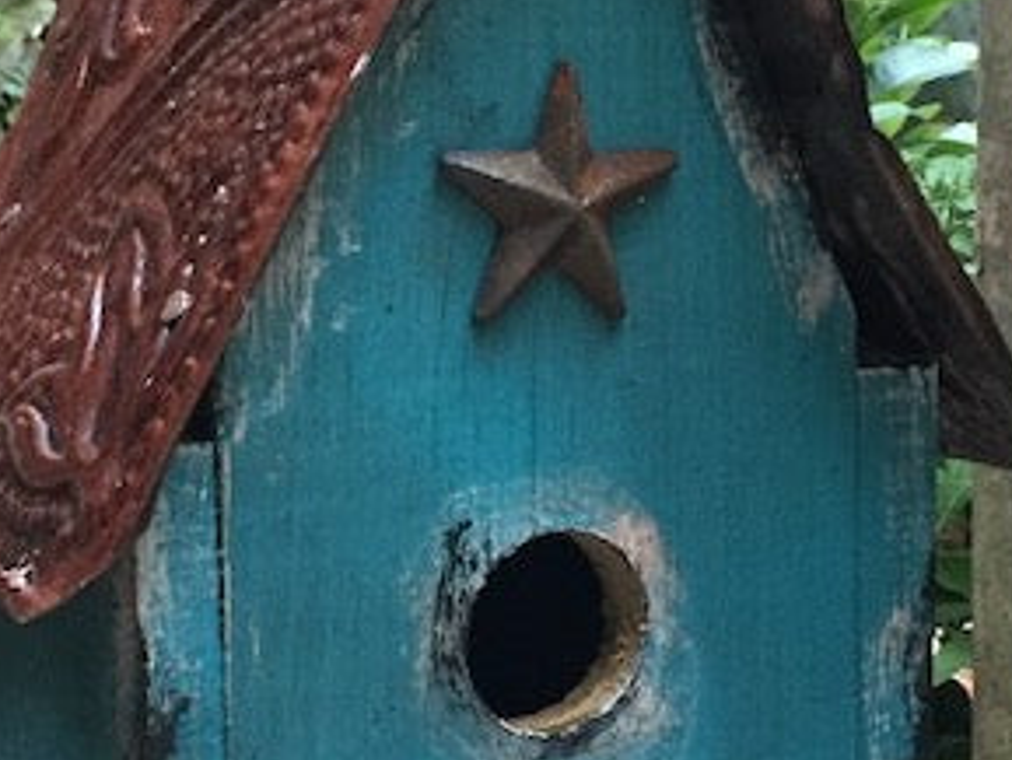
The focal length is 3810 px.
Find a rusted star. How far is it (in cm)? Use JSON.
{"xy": [555, 204], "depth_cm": 64.8}
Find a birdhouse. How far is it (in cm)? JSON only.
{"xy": [432, 586], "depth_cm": 65.7}
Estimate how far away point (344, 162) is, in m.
0.631
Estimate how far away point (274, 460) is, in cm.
63.6
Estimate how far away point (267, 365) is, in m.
0.632
